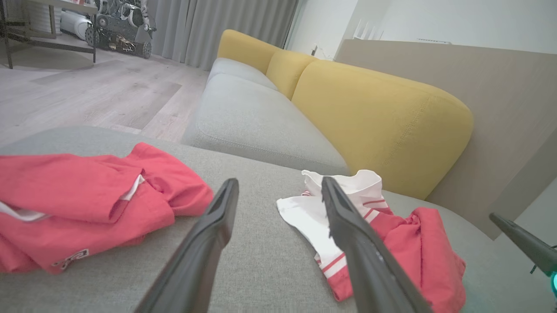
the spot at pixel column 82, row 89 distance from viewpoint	1.277 m.
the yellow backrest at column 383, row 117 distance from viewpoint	0.723 m.
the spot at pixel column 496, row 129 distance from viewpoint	0.675 m.
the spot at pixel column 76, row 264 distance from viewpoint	0.172 m.
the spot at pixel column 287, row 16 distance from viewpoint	3.177 m.
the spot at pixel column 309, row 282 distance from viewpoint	0.234 m.
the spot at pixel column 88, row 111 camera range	1.084 m.
